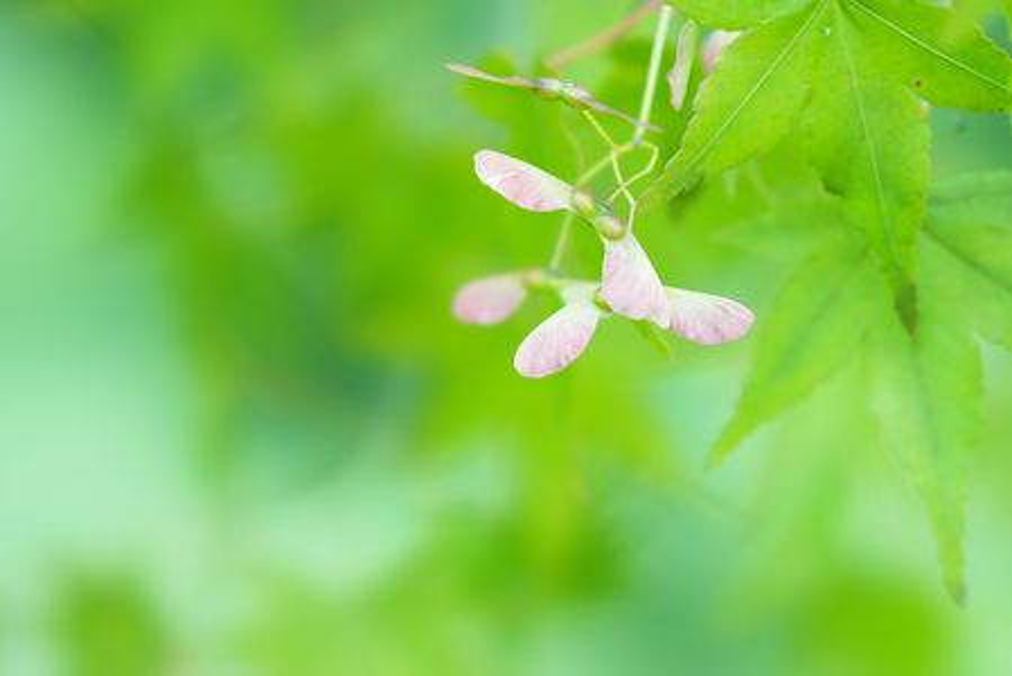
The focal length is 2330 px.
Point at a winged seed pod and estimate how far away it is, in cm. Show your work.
Pixel: (551, 91)
Edge pixels: (447, 64), (661, 129)
Apparent span = sqrt((661 - 447)^2 + (129 - 64)^2) = 224 px
Real span ≈ 3.1 cm
Distance from the camera = focal length * real span / apparent span = 2330 * 3.1 / 224 = 32.2 cm
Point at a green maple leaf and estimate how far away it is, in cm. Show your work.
Pixel: (931, 406)
Edge pixels: (927, 248), (954, 596)
Apparent span = sqrt((954 - 927)^2 + (596 - 248)^2) = 349 px
Real span ≈ 5.2 cm
Distance from the camera = focal length * real span / apparent span = 2330 * 5.2 / 349 = 34.7 cm
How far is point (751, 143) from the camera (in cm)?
32.6
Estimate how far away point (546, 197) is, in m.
0.32
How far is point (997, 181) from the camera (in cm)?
34.4
